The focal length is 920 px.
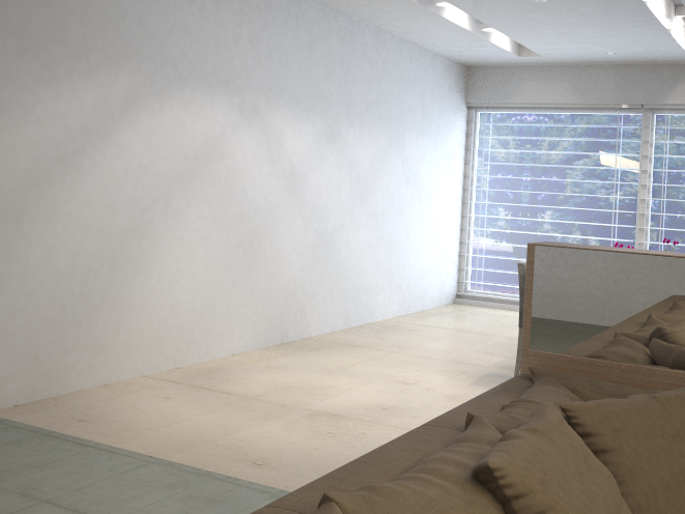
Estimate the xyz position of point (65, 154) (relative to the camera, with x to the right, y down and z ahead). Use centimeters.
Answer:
(-140, -51, 454)

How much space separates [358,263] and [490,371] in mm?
1855

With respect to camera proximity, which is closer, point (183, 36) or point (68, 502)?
point (68, 502)

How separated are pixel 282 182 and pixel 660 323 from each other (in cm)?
407

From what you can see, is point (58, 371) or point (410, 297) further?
point (410, 297)

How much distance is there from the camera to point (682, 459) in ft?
7.00

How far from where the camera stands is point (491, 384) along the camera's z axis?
5723mm

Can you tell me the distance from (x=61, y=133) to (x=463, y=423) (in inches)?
120

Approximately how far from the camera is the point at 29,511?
3104 mm

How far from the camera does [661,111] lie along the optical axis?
29.0ft

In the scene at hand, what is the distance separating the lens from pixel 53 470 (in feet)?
11.6

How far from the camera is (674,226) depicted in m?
8.94

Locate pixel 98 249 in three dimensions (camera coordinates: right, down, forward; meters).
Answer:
(-1.29, -0.04, 4.83)

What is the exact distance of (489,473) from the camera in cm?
164

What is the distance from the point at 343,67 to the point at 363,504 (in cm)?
595

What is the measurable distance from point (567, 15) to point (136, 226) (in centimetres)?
358

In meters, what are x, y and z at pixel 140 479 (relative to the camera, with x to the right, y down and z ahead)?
(-0.76, 0.83, 3.51)

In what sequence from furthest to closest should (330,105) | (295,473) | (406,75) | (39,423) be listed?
(406,75) > (330,105) > (39,423) > (295,473)

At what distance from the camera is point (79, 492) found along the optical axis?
10.9 feet

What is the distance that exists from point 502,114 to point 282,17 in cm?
400

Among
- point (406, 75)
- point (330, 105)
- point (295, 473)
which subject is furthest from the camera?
point (406, 75)

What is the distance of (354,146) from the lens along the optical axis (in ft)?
24.3

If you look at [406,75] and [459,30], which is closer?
[459,30]
